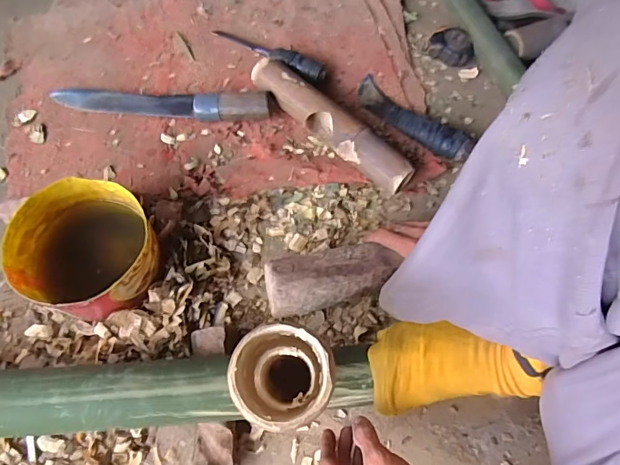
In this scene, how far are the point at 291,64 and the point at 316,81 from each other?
4.7cm

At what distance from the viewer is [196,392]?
1.480 feet

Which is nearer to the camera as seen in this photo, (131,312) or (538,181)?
(538,181)

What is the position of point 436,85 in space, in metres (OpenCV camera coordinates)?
(0.199, -0.232, 0.704)

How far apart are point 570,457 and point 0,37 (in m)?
0.92

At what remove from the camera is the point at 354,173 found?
633 mm

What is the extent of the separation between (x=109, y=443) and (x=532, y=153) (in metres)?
0.52

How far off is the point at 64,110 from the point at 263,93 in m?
0.29

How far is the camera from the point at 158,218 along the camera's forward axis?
1.964 feet

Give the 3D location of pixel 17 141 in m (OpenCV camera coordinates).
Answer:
(-0.416, -0.130, 0.634)

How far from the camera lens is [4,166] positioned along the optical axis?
621 mm

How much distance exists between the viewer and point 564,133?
149mm

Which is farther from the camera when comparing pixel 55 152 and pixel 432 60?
pixel 432 60

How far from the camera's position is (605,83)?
0.14 meters

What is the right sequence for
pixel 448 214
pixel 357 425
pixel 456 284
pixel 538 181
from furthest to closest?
pixel 357 425
pixel 456 284
pixel 448 214
pixel 538 181

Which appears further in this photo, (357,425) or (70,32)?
(70,32)

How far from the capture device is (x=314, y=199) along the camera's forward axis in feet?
2.06

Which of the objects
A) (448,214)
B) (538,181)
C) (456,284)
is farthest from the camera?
(456,284)

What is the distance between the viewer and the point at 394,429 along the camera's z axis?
1.768 feet

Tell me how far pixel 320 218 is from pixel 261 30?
1.113 feet

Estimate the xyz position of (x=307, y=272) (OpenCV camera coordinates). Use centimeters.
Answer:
(-0.3, 4.7, 53.0)

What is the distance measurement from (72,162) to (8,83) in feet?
0.60

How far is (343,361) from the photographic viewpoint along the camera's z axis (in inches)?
19.07
